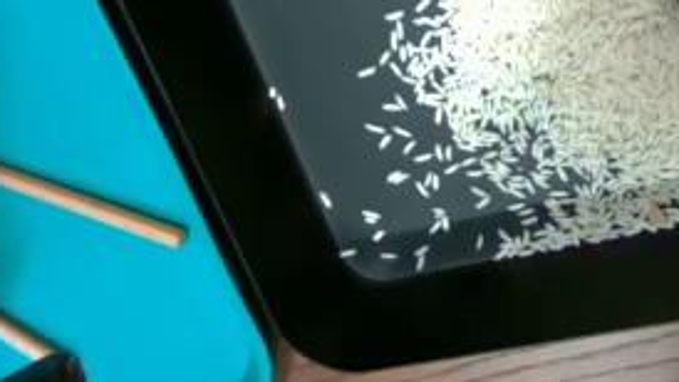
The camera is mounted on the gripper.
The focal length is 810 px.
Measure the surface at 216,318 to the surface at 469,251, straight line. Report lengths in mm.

116 mm

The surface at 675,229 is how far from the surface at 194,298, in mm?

195 mm

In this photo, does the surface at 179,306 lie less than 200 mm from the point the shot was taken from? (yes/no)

no

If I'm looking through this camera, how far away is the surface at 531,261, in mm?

286 mm

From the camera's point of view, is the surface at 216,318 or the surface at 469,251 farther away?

the surface at 216,318

